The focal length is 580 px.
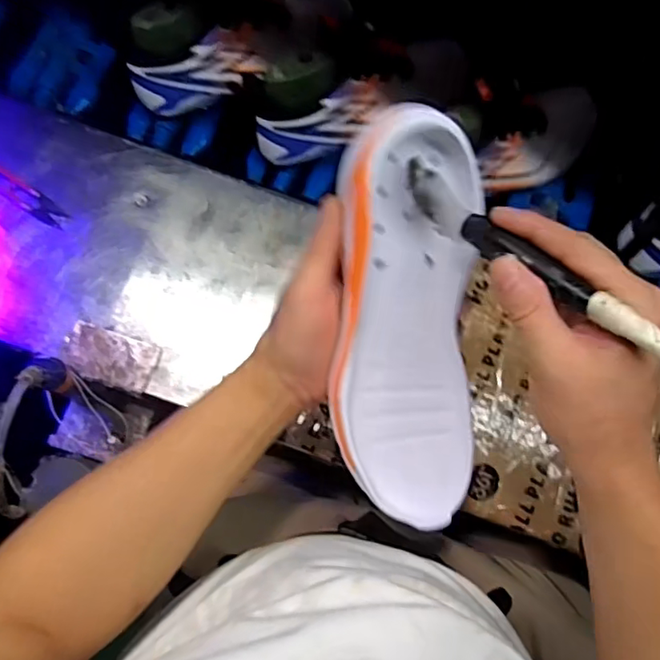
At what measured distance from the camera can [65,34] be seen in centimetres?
69.1

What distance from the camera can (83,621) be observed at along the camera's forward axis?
33.0cm

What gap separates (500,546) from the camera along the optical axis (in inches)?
22.45

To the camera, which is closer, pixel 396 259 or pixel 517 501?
pixel 396 259

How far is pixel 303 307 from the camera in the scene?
0.360 m

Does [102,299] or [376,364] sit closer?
[376,364]

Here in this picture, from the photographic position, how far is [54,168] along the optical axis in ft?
1.977

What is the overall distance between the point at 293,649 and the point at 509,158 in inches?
19.55

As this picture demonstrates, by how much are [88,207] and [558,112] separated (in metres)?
0.480

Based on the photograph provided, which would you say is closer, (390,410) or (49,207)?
(390,410)

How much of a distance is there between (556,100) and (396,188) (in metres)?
0.342

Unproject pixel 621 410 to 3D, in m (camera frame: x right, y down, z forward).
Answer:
(0.140, 0.040, 0.272)

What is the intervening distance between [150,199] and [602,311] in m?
0.460

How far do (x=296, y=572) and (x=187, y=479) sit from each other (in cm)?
9.4

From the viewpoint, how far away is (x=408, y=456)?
37.9cm

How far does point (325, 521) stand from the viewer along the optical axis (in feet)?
1.667

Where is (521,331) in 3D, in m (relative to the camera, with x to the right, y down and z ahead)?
(0.096, 0.002, 0.288)

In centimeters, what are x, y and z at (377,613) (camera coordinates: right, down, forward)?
(2.7, 16.5, 31.6)

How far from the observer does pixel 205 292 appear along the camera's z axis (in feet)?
1.860

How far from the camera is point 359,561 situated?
0.380 meters

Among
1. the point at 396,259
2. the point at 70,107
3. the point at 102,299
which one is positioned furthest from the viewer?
the point at 70,107

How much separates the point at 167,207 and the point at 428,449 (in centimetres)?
36.7

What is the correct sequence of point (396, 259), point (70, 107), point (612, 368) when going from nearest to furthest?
point (612, 368) → point (396, 259) → point (70, 107)
